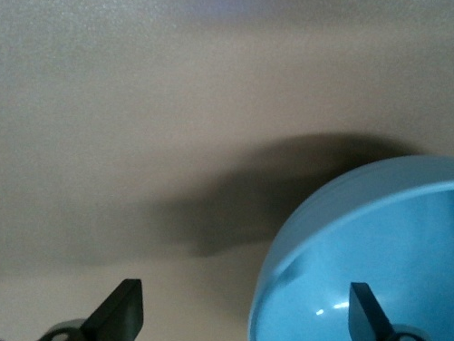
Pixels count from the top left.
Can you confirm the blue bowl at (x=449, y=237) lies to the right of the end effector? yep
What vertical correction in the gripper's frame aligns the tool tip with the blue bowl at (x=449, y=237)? up: 2.8 cm
